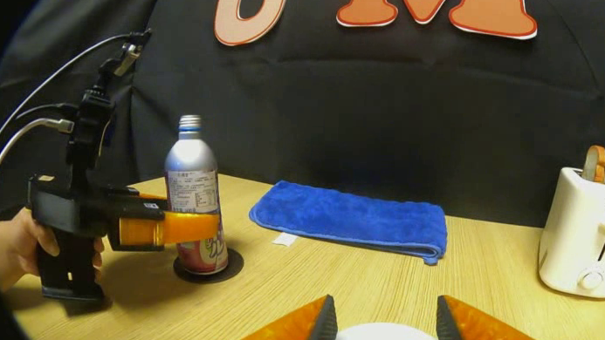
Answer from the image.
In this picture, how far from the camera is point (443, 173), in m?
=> 0.466 m
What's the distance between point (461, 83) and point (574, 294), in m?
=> 0.415 m
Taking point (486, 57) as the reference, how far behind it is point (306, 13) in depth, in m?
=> 0.157 m
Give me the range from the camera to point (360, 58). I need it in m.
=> 0.484 m
